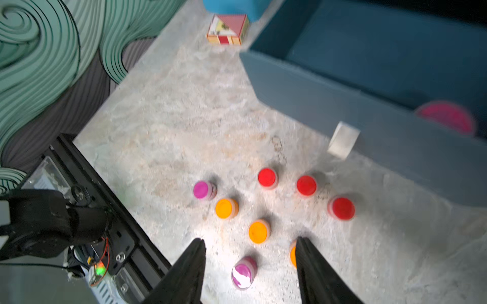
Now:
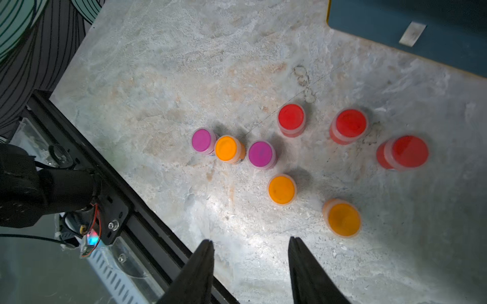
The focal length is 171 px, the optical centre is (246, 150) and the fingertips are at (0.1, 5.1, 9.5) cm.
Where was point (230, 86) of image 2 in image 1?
[225, 146]
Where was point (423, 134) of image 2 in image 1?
[357, 194]
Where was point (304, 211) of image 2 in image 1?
[276, 249]
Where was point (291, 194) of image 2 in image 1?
[265, 236]
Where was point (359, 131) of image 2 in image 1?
[313, 190]
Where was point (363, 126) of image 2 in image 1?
[314, 188]
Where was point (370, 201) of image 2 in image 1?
[323, 242]
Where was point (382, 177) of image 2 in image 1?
[331, 224]
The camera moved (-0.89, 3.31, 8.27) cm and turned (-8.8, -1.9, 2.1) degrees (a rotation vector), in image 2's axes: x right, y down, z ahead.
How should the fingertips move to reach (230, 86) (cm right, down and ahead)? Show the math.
Same point in image 1: (225, 146)
Lens distortion: small, but non-square pixels can throw off triangulation
Depth by eye: about 26.5 cm
Right of the camera: about -2.5 cm
Down from the camera: about -9.2 cm
Offset = (right, down, depth) - fingertips = (-2.5, -9.2, 26.5) - (0.1, 5.1, 9.5) = (-2.6, -14.3, 17.0) cm
If I closed now, would that point be between the fingertips? no
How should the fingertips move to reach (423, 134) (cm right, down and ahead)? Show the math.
Same point in image 1: (357, 194)
Lens distortion: small
With the camera's turn undone = (357, 194) rotated by (8.8, 1.9, -2.1) degrees = (363, 163)
Disparity in x = 363 - 423 = -60 px
Pixels from centre = 363 - 246 = 117 px
Depth = (focal length * move right - pixels from centre * move ahead) / disparity = (171 * (-0.89) - 117 * 8.27) / (-60) = (-152.19 - 967.59) / (-60) = -1119.78 / (-60) = 18.7 cm
Right of the camera: about 19.3 cm
Down from the camera: about -1.6 cm
Offset = (right, down, depth) - fingertips = (19.3, -1.6, 18.7) - (0.1, 5.1, 9.5) = (19.2, -6.7, 9.2) cm
If I closed now, would that point be between the fingertips? no
